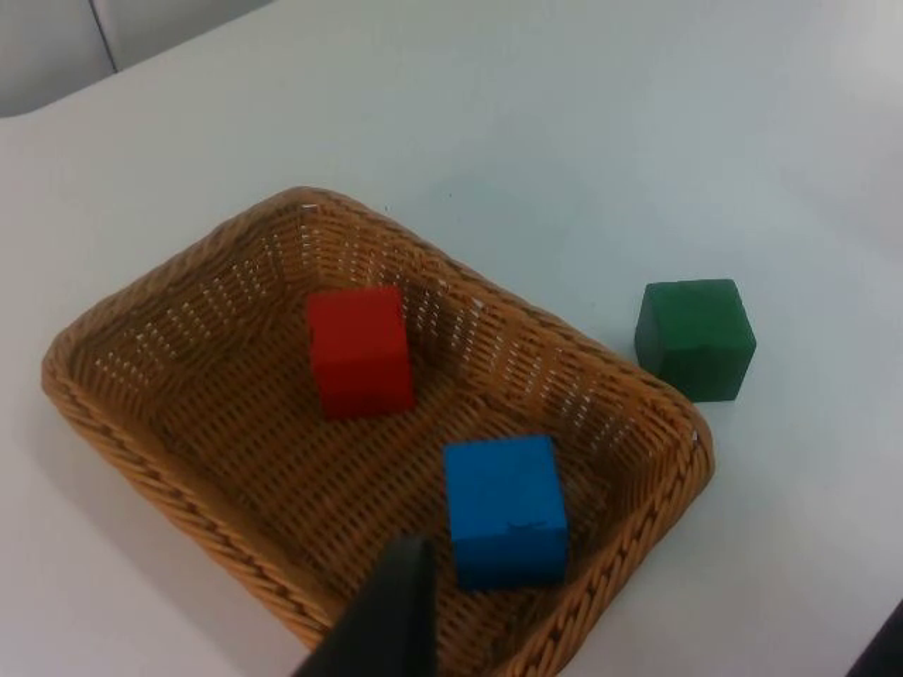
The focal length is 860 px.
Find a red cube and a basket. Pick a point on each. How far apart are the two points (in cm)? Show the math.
Red cube: pixel (360, 350), depth ~ 43.7 cm
Basket: pixel (170, 423), depth ~ 46.9 cm
Gap across the image ~ 11.3 cm
Depth gap = 46.9 - 43.7 = 3.2 cm
Total distance = sqrt(gap across the image**2 + depth gap**2) = sqrt(11.3**2 + 3.2**2) = 11.7 cm
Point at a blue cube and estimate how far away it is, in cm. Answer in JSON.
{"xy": [505, 508], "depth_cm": 37.6}
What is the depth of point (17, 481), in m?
0.456
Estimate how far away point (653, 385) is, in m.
0.413
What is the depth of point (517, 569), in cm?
39.1
